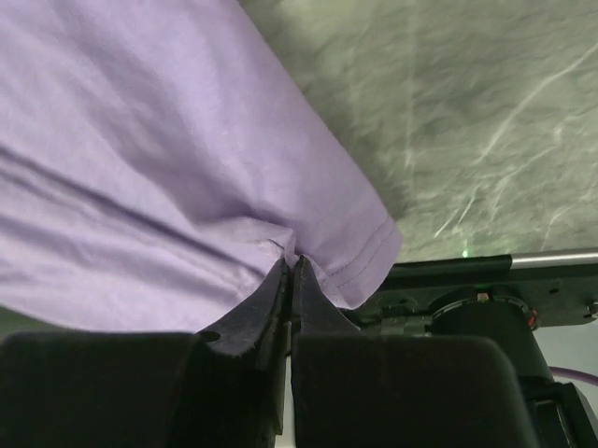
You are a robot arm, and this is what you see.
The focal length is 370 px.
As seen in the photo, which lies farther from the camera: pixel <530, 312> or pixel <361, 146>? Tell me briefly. When pixel <530, 312> and pixel <361, 146> are compared by camera distance, the farther is pixel <530, 312>.
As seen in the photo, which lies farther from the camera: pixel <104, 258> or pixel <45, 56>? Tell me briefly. When pixel <104, 258> and pixel <45, 56> are compared by camera distance, the farther is pixel <104, 258>.
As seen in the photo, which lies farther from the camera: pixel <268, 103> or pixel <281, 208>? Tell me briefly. When pixel <268, 103> and pixel <281, 208> are compared by camera distance, the farther is pixel <281, 208>.
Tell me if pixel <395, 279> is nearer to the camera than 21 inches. yes
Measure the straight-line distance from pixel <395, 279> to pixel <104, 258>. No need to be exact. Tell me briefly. Measured in 3D, the distance from pixel <395, 279> to pixel <104, 258> is 7 inches.
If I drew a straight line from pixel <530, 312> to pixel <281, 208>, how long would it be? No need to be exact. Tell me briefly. Measured point to point, pixel <530, 312> and pixel <281, 208> are 8 inches apart.
